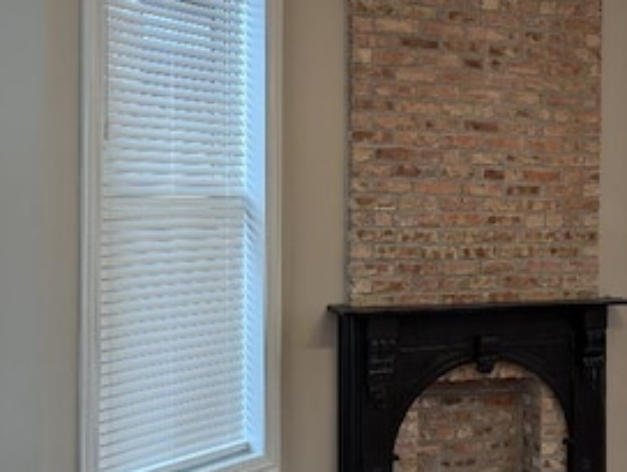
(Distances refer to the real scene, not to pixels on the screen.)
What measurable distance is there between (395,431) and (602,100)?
5.74ft

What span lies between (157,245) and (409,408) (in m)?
1.28

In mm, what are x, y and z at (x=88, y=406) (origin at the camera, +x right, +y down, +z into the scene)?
(-706, 546, 3399)

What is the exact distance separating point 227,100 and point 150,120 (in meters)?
0.40

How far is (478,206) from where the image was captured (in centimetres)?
429

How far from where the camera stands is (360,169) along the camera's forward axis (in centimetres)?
415

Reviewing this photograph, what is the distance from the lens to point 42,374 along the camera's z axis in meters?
3.29

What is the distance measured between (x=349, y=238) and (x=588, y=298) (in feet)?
3.71

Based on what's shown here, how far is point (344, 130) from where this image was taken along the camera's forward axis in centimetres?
418

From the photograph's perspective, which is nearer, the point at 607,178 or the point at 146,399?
the point at 146,399

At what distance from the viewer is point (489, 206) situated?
4304 mm

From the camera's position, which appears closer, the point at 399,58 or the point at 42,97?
the point at 42,97

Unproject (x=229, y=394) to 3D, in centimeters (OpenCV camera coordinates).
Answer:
(-31, 62, 402)

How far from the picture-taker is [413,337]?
417 cm

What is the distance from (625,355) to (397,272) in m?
1.20

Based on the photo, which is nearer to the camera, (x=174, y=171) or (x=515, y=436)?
(x=174, y=171)

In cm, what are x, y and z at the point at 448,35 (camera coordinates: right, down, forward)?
(57, -85, 424)

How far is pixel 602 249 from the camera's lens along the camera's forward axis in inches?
177

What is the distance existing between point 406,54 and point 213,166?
0.95 m

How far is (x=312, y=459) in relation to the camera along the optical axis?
4202 millimetres

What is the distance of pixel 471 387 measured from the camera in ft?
14.6
